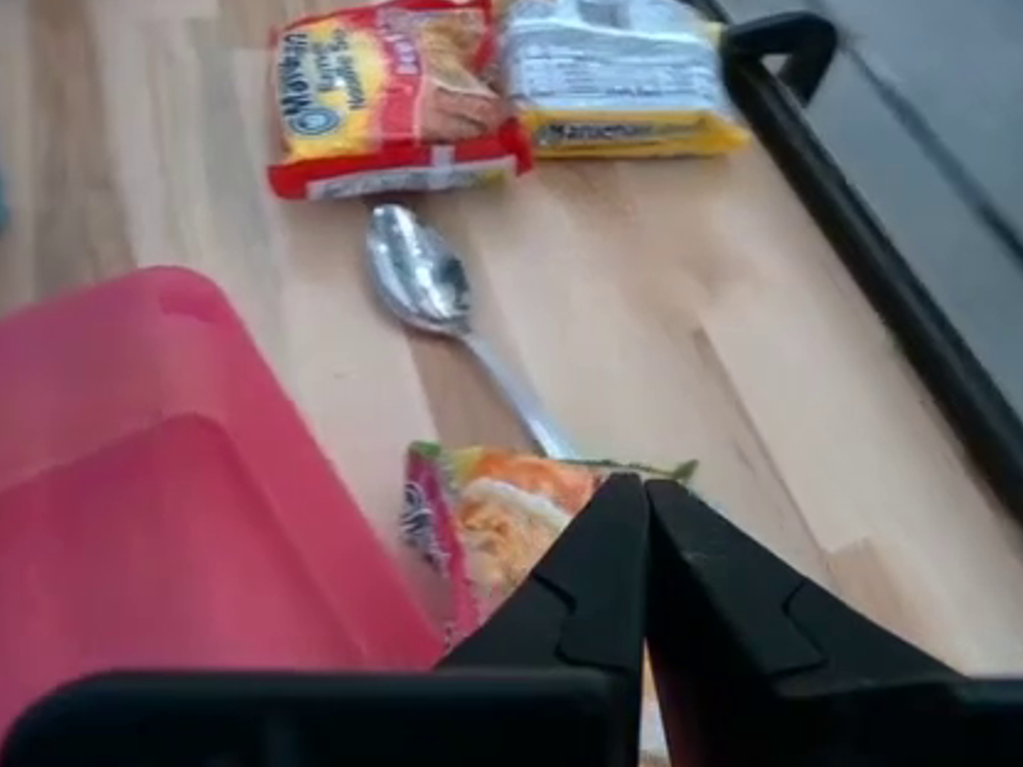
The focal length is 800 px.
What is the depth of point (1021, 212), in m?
2.061
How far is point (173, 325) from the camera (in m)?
0.258
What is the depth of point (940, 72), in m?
2.369
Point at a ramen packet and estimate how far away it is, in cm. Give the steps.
Position in the image: (392, 114)
Opposite edges: (273, 104), (494, 88)
Size in pixels = √((494 − 273)² + (104 − 88)²) = 222 px
Actual size ≈ 9.6 cm
Distance = focal length × actual size / size in pixels = 800 × 9.6 / 222 = 34.6 cm
